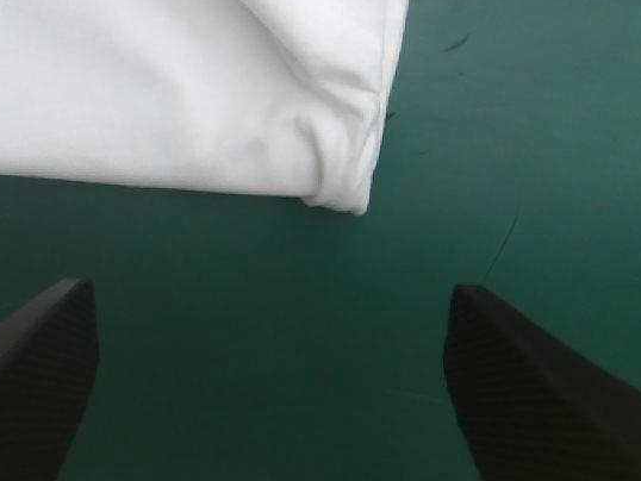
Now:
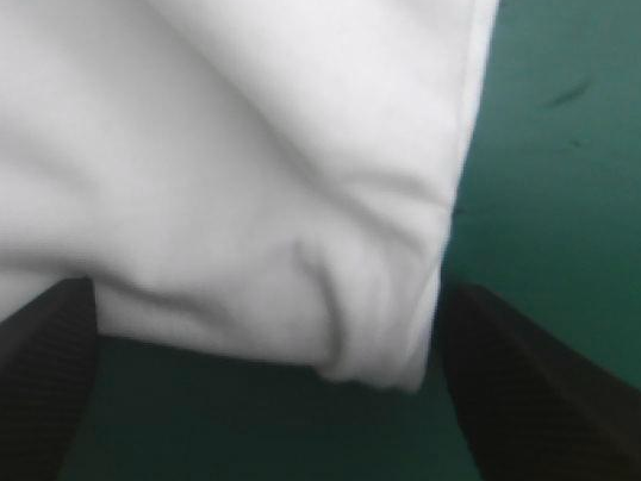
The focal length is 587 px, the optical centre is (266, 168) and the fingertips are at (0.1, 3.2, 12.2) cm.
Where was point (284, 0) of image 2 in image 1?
out of view
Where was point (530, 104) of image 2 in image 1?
[432, 50]
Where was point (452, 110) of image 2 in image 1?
[377, 40]
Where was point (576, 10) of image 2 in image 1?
out of view
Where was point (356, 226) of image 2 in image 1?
[327, 104]
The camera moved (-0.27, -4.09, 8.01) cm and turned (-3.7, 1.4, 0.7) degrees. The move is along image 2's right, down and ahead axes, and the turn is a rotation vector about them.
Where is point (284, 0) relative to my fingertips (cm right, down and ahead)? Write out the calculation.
Same point in image 1: out of view, so can't triangulate
Depth by eye: about 10.8 cm
Right of the camera = (x - centre x) * depth / focal length = (284 - 266) * 10.8 / 587 = 0.3 cm
Down from the camera = (y - centre y) * depth / focal length = (0 - 168) * 10.8 / 587 = -3.1 cm
From the fingertips = (right, down, depth) - fingertips = (0.3, -3.1, 10.8) - (0.1, 3.2, 12.2) = (0.2, -6.3, -1.4) cm
Between the fingers? no
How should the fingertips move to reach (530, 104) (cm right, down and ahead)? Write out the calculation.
Same point in image 1: (432, 50)
Lens distortion: small
With the camera's turn undone = (432, 50) rotated by (3.7, -1.4, -0.7) degrees = (417, 9)
Shift in x = 417 - 530 = -113 px
Pixels from centre = 417 - 266 = 151 px
Depth = (focal length * move right - pixels from centre * move ahead) / shift = (587 * (-0.27) - 151 * 8.01) / (-113) = (-158.49 - 1209.51) / (-113) = -1368 / (-113) = 12.1 cm
Right of the camera = (x - centre x) * depth / focal length = (530 - 266) * 12.1 / 587 = 5.4 cm
Down from the camera = (y - centre y) * depth / focal length = (104 - 168) * 12.1 / 587 = -1.3 cm
From the fingertips = (right, down, depth) - fingertips = (5.4, -1.3, 12.1) - (0.1, 3.2, 12.2) = (5.3, -4.5, -0.1) cm
Between the fingers? no
